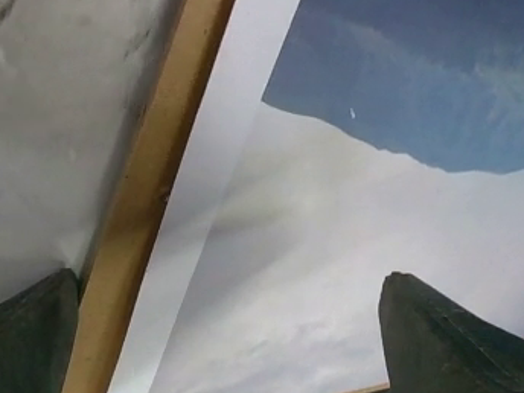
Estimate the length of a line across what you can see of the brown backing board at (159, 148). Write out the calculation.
Physical size ≈ 1.1 cm
Endpoints: (134, 140), (180, 156)
Size in pixels = √((180 − 134)² + (156 − 140)²) = 49 px
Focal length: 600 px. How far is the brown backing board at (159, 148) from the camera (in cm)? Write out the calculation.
Depth = focal length × physical size ÷ size in pixels = 600 × 1.1 ÷ 49 = 13.5 cm
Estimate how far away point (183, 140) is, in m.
0.137
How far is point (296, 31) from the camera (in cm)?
13.1
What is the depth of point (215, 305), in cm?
17.6
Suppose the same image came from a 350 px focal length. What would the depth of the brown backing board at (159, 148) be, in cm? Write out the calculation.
Depth = focal length × physical size ÷ size in pixels = 350 × 1.1 ÷ 49 = 7.9 cm
